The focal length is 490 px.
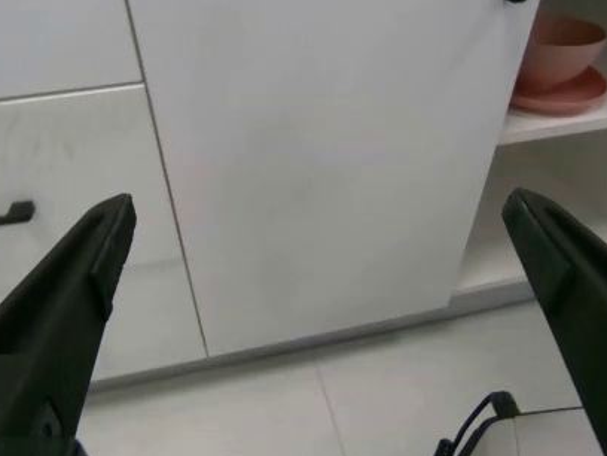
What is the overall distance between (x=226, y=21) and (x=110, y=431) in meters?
0.603

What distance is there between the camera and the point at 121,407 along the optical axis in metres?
0.736

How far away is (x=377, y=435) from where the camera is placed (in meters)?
0.716

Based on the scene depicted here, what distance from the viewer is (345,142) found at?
20.64 inches

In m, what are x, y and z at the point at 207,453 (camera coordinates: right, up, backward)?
(-0.138, -0.325, -0.689)

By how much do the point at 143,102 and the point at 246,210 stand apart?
164mm

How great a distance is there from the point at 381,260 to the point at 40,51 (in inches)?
17.95

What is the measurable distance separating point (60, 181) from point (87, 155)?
0.129 ft

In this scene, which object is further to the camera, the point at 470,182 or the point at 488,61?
the point at 470,182

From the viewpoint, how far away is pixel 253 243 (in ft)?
1.885

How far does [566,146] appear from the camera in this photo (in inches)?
37.46

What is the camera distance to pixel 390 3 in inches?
17.50

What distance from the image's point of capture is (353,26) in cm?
44.7

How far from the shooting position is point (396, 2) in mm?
445

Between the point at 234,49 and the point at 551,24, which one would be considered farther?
the point at 551,24

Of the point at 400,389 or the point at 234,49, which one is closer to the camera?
the point at 234,49

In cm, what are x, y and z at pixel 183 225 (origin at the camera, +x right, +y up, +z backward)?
(-13.1, 0.2, -53.1)
